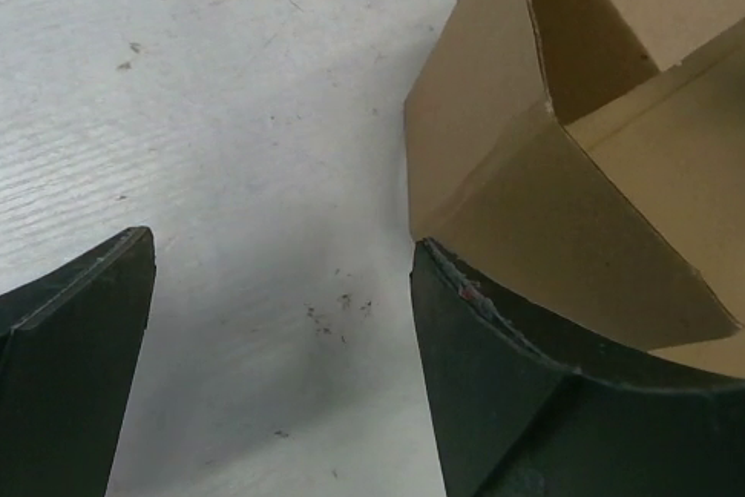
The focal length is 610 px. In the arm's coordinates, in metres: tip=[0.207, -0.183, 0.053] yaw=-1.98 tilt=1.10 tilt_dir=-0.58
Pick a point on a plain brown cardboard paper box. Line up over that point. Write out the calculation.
Plain brown cardboard paper box: at (629, 174)
Going straight down, the gripper lands at: (245, 255)
Gap right in the picture ≈ 0.152 m
Gap up in the picture ≈ 0.035 m
Picture right, in the arm's axes = (cos(yaw), sin(yaw)) = (cos(-1.98), sin(-1.98)) = (-0.398, -0.917)
Picture up, in the arm's axes = (-sin(yaw), cos(yaw)) = (0.917, -0.398)
Move = gap right × picture right + gap up × picture up = 0.152 × (-0.398, -0.917) + 0.035 × (0.917, -0.398) = (-0.028, -0.153) m
Goal = tip + move = (0.207, -0.183) + (-0.028, -0.153) = (0.179, -0.336) m
Distance to move = √((-0.028)² + (-0.153)²) = 0.156 m
Lined up to begin with (within 0.02 m)? 0.156 ≥ 0.02, so no
